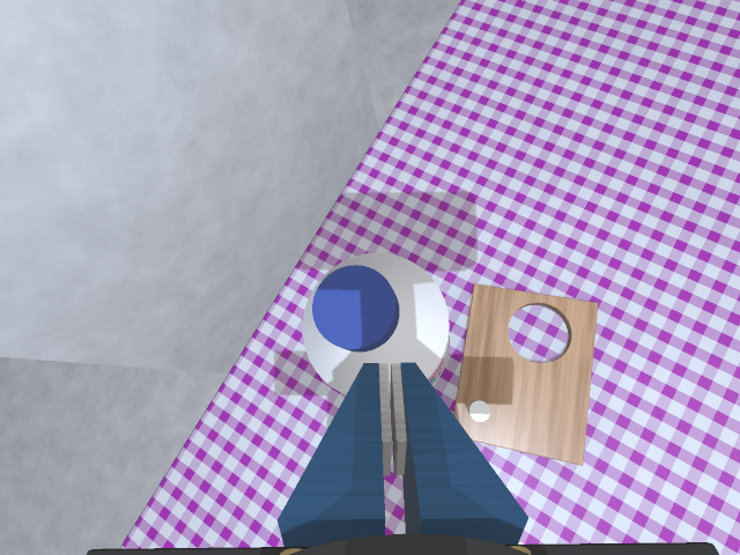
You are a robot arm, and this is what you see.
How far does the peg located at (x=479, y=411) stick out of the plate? 2.4 cm.
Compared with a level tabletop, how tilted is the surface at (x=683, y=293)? 0°.
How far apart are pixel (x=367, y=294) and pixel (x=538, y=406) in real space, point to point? 16.2 cm.
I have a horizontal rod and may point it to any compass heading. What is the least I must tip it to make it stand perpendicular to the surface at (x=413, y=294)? 35°.
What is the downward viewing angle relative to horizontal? 73°.
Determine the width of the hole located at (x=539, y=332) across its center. 3.7 cm.
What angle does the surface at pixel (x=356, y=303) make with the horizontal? 0°.
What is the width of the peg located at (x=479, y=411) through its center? 1.1 cm.
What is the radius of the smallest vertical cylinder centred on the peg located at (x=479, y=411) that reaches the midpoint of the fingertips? 3.5 cm.
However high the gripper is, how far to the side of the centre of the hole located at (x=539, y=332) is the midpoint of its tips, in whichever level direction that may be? 7.9 cm.
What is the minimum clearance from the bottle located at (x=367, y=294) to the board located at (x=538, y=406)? 0.9 cm.
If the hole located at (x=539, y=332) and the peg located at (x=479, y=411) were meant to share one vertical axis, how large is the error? 6.0 cm.
